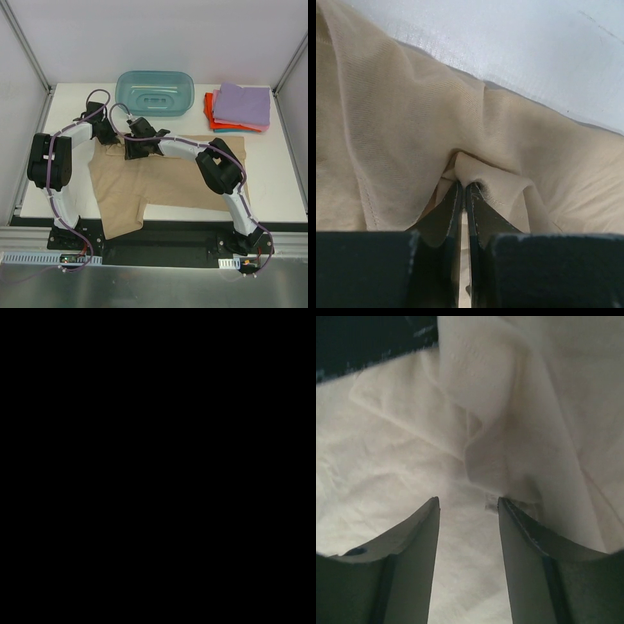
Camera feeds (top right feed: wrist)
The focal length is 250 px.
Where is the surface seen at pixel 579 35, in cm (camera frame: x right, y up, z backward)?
(6.8, 7.4, -15.8)

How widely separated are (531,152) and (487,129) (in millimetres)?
54

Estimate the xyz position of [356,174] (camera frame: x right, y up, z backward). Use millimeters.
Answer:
(-59, -11, -129)

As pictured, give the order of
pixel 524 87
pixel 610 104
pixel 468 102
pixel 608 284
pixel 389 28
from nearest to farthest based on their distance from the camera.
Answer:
pixel 608 284 → pixel 389 28 → pixel 468 102 → pixel 524 87 → pixel 610 104

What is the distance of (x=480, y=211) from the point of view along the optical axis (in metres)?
0.10

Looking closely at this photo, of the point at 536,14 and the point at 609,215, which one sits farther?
the point at 609,215

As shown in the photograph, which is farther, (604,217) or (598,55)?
(604,217)

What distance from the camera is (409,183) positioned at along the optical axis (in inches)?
5.60

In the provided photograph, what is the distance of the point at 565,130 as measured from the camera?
0.19 meters

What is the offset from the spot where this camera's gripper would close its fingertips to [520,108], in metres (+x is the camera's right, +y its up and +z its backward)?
(0.037, 0.050, -0.013)

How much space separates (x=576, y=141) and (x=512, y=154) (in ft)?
0.21

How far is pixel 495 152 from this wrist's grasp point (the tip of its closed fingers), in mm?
32

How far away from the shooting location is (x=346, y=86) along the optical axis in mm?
103

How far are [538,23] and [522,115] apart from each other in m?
0.05

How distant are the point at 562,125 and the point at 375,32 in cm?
13.9

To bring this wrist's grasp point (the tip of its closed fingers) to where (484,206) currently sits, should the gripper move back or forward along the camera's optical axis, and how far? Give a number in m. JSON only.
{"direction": "back", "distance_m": 0.047}

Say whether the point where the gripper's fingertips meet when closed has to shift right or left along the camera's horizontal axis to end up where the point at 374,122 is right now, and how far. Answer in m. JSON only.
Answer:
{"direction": "left", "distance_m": 0.039}

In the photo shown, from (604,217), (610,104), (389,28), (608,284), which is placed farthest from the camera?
(604,217)

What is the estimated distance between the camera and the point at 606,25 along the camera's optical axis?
164 millimetres

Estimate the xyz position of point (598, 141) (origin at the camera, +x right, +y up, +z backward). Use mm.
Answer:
(109, 10, -215)

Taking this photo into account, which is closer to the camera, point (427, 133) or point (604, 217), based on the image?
point (427, 133)

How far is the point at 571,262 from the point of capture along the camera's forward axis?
31mm

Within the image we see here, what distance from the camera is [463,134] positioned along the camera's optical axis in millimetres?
146

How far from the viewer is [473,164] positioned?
0.15 m

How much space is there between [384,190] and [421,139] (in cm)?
3.4

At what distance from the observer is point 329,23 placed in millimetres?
93

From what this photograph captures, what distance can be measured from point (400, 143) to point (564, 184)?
15.5 cm
